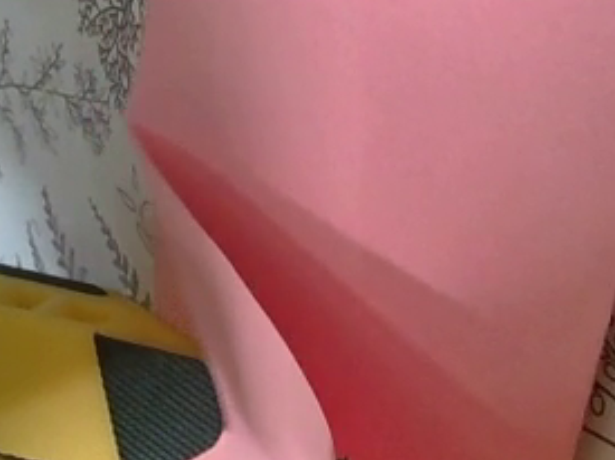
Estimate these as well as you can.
What's nearer the camera in this picture, point (106, 407) or point (600, 235)? Answer: Point (600, 235).
Which of point (99, 197) and the paper plane located at (437, 48) is at the greater distance from the camera? Answer: Point (99, 197).
What's nearer the camera in this picture, point (472, 371) or point (19, 72)? Answer: Point (472, 371).
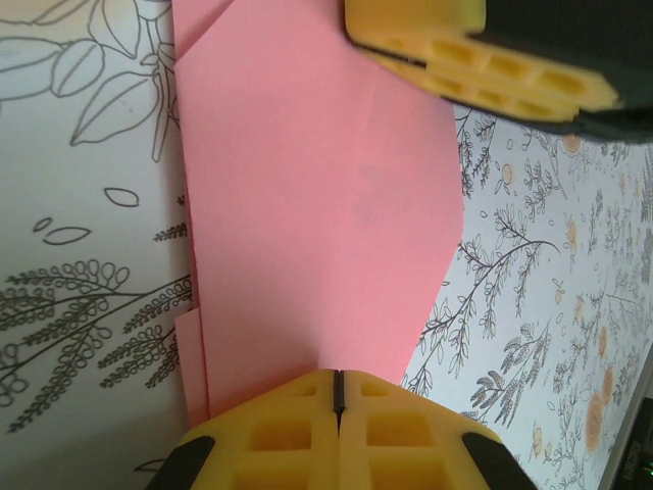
What's nearer the camera in this picture, the paper located at (306, 204) or point (156, 234)? Answer: Point (156, 234).
Which of point (574, 264) and point (499, 424) is at the greater distance from the camera? Answer: Point (574, 264).
What's nearer the camera in this picture, point (90, 251) or point (552, 454)? Answer: Point (90, 251).
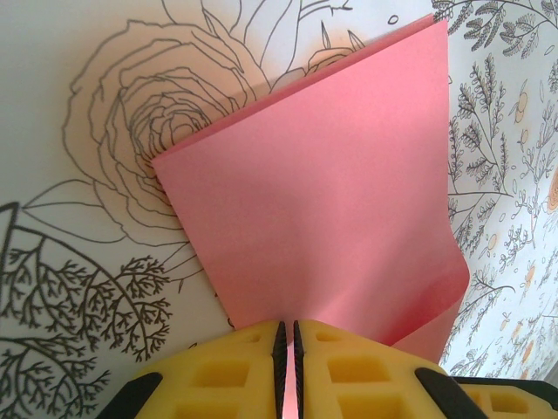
What's nearer the camera in this picture, point (154, 126) or the paper plane located at (331, 192)? Answer: Point (154, 126).
Which of point (397, 320) and point (185, 217) is at the greater distance from the camera? Answer: Point (397, 320).
What's nearer the camera in this picture, point (126, 100) or point (346, 168)? Answer: Point (126, 100).
